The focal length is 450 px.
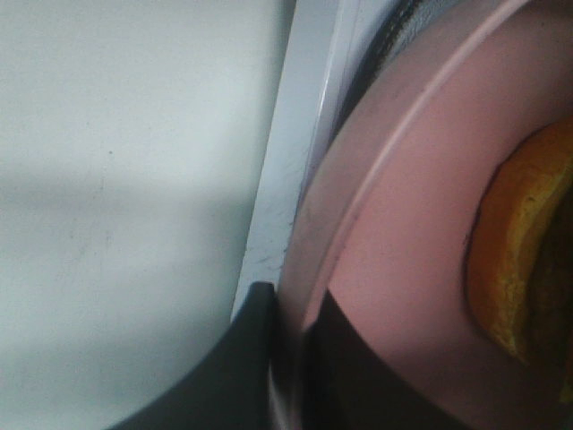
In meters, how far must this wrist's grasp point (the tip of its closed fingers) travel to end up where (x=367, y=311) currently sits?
0.03

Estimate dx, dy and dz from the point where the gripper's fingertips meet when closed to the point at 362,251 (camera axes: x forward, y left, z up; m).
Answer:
(0.006, -0.021, 0.016)

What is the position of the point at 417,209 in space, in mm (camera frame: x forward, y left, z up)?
(137, -40, -3)

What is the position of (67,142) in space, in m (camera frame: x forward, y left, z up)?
(0.153, 0.074, 0.019)

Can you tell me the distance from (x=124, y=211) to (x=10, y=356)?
0.200 feet

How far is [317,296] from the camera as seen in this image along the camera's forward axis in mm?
89

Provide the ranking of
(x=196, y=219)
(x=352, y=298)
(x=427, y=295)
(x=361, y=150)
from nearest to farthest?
1. (x=361, y=150)
2. (x=352, y=298)
3. (x=427, y=295)
4. (x=196, y=219)

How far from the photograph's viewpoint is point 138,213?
17.0 cm

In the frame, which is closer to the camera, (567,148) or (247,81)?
(567,148)

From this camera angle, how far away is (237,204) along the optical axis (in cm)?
19.3

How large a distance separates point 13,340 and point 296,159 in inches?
4.50

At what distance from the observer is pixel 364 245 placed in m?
0.13

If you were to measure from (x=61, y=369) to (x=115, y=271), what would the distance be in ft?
0.13

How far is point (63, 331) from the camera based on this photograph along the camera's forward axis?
162mm

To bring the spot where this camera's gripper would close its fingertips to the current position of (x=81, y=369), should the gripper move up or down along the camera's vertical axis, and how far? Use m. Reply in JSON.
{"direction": "down", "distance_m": 0.033}

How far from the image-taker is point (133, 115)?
0.16m

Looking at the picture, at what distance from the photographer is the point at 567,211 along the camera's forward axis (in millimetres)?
143

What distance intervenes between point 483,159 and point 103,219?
133 millimetres

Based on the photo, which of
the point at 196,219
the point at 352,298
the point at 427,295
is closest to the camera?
the point at 352,298

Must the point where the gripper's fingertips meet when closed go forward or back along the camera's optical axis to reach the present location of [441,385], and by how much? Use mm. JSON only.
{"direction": "forward", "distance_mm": 39}

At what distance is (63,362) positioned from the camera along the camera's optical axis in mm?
164

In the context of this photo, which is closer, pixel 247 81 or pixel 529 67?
pixel 529 67

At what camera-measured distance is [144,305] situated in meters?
0.18

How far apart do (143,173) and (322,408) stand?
0.12m

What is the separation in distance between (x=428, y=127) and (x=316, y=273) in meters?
0.06

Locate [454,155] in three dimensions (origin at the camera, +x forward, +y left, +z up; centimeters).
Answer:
(13.6, -5.1, 1.3)
